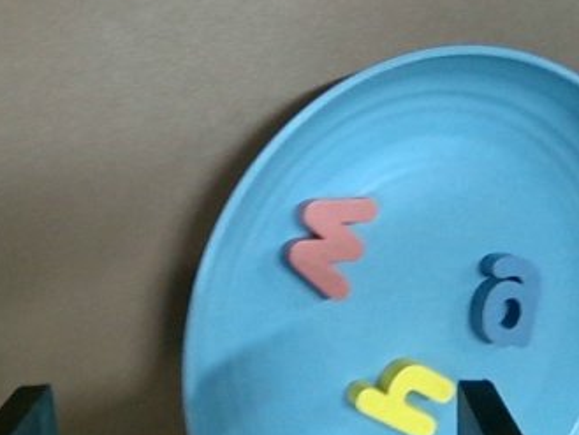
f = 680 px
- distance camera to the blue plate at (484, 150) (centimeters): 24.9
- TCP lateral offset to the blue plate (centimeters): right by 7.8
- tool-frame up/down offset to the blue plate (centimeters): up by 4.7
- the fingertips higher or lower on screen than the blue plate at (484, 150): lower
